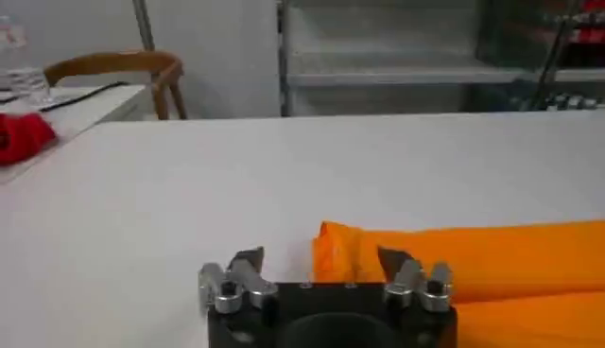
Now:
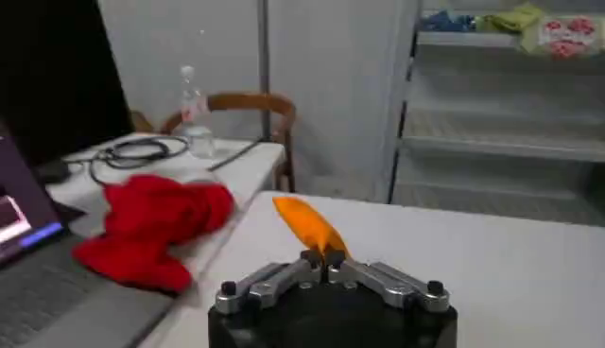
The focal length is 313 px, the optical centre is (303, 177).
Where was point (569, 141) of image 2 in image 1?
[440, 67]
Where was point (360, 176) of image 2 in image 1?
hidden
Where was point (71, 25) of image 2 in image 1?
out of view
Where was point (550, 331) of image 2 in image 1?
[372, 189]
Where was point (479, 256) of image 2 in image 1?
[325, 146]
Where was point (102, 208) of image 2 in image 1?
out of view
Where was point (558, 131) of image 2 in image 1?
[432, 61]
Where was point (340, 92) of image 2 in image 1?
[231, 44]
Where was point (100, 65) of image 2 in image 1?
out of view
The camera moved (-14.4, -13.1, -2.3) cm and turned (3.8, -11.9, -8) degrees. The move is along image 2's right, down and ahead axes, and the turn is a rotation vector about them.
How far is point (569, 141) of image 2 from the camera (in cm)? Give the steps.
Same point in image 1: (440, 67)
Lens distortion: small
Without the rotation = (440, 67) rotated by (-3.8, 11.9, 8) degrees = (537, 104)
Parallax in y = 104 - 141 = -37 px
Pixels from centre = 104 - 177 = -73 px
Depth = (focal length × move down - pixels from centre × move ahead) / parallax = (313 × (-13.1) - (-73) × (-2.3)) / (-37) = (-4100.3 - 167.9) / (-37) = -4268.2 / (-37) = 115.4 cm
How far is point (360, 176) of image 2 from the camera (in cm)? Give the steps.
Same point in image 1: hidden, so can't triangulate
Depth by eye ≈ 186.3 cm
